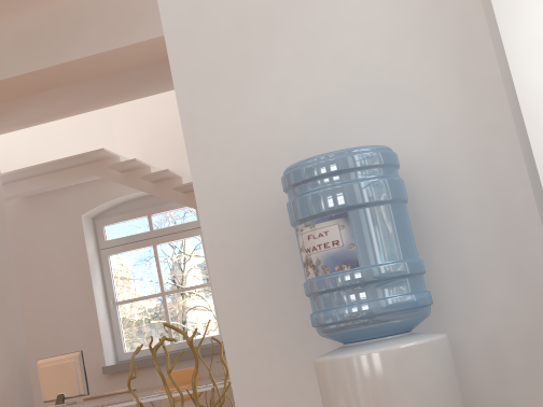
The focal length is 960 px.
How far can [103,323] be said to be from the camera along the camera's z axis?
10.3m

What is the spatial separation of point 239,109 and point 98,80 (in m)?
4.95

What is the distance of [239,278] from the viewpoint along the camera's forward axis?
3.37 m

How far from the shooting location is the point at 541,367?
3163mm

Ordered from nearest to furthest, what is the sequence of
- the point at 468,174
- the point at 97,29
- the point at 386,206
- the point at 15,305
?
the point at 386,206 < the point at 468,174 < the point at 97,29 < the point at 15,305

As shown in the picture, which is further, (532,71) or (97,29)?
(97,29)

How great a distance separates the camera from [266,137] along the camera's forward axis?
340 cm

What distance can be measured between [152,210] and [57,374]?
8.88 ft

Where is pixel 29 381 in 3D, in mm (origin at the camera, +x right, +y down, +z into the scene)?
(-2256, 1663, 8889)

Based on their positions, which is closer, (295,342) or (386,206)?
(386,206)

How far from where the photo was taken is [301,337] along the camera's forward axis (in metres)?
3.31

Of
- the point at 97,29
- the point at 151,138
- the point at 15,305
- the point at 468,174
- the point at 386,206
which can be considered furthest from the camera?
the point at 151,138

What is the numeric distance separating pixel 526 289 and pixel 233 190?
1.03 metres

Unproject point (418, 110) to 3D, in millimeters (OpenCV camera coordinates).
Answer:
(501, -320, 3310)

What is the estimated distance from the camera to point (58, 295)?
10246 millimetres

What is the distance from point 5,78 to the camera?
6297 mm

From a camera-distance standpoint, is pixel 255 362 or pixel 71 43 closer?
pixel 255 362

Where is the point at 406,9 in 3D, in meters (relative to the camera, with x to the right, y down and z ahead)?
(0.47, -0.68, 3.35)

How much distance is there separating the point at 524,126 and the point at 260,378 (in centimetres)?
121

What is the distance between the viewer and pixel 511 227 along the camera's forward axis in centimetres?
322

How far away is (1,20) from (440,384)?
4.53 meters

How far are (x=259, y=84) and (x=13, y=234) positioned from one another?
757 cm

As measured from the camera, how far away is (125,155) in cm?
1026
